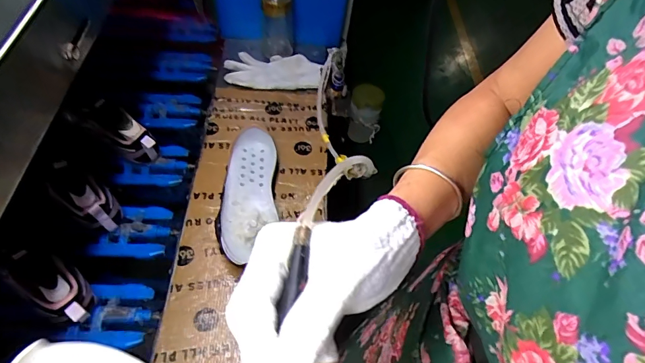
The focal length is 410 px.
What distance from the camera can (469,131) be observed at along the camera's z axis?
350 millimetres

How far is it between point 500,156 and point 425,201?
0.073 m

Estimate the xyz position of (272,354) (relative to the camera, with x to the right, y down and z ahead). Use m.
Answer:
(-0.027, 0.091, 0.216)

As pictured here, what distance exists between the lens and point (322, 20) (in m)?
0.965

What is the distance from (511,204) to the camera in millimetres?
221

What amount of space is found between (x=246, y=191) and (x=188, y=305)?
19.4 cm

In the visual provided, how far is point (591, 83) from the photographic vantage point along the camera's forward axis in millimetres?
195

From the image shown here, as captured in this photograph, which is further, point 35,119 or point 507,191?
point 35,119

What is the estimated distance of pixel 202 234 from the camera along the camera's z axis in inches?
25.00

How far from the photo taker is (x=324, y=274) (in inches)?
9.47

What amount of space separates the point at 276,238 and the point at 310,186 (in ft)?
1.510

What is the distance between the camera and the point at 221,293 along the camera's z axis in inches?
23.14

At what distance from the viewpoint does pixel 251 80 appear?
2.673 ft

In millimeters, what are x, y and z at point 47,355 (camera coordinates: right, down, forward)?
(-166, 105, 246)

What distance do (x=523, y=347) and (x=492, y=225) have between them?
6.7 cm

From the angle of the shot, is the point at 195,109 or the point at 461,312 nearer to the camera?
the point at 461,312

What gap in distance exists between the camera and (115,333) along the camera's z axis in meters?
0.567

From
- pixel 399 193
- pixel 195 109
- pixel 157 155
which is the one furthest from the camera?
pixel 195 109

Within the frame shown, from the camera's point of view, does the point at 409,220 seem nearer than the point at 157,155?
Yes

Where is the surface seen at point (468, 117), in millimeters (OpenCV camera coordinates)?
(130, -57, 363)

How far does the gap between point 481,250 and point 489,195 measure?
0.120ft

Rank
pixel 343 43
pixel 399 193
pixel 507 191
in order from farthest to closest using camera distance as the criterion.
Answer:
pixel 343 43, pixel 399 193, pixel 507 191

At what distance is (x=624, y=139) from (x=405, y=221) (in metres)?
0.139
